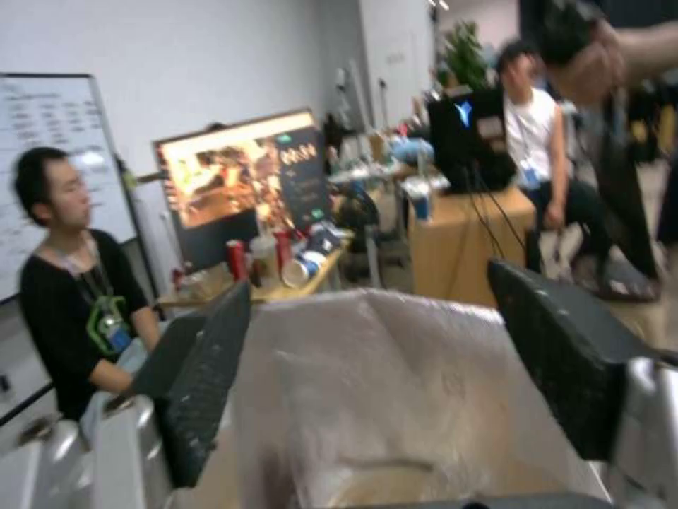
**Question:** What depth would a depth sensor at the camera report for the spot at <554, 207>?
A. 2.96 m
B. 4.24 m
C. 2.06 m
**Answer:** C.

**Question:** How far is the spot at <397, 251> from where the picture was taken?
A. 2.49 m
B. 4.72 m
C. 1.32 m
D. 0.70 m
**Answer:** A.

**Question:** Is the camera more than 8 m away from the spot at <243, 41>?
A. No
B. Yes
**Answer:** A.

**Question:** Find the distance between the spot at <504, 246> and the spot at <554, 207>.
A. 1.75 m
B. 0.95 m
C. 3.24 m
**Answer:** B.

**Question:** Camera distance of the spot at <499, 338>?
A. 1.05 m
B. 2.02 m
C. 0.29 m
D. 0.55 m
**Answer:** C.

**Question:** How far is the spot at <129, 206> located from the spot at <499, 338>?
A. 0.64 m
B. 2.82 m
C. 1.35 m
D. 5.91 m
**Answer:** B.

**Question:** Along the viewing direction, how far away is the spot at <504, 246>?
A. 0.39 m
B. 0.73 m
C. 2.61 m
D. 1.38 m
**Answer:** D.

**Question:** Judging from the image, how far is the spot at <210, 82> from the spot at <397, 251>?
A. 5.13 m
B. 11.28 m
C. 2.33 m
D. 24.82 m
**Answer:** C.

